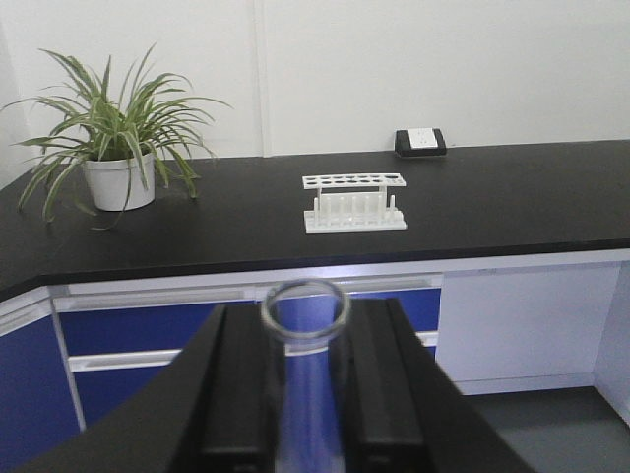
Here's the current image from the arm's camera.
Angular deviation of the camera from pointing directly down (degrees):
64 degrees
